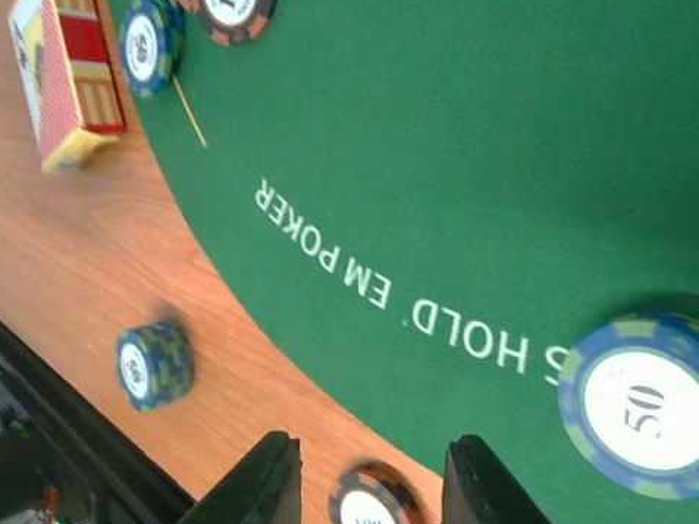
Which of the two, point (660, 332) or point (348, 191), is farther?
point (348, 191)

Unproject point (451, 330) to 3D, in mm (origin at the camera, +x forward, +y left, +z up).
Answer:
(166, -30, -20)

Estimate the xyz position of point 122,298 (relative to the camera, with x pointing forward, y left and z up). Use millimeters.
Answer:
(319, 124, -20)

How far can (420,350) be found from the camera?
175 millimetres

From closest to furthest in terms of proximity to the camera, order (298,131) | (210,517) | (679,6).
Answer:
1. (210,517)
2. (679,6)
3. (298,131)

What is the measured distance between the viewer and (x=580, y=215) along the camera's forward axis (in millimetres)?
135

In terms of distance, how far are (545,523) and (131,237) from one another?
10.92 inches

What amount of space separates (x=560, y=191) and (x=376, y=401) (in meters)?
0.09

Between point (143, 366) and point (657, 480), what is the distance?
0.710 ft

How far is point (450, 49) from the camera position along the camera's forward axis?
154 millimetres

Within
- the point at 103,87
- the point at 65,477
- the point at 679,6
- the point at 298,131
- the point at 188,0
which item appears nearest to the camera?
the point at 679,6

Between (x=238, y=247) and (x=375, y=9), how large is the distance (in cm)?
10.8

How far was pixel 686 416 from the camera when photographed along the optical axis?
0.12m

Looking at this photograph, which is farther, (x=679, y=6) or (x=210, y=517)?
(x=679, y=6)

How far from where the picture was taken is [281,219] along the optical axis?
8.37 inches

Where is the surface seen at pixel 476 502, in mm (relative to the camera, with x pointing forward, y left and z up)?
(69, -15, -29)

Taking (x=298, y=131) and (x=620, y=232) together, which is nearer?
(x=620, y=232)

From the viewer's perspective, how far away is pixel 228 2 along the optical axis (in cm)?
20.5

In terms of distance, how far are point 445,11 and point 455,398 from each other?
10.9 centimetres

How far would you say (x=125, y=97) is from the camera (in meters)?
0.29

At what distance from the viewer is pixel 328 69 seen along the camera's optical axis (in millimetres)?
186

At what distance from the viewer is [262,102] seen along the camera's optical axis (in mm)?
211

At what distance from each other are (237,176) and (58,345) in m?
0.25
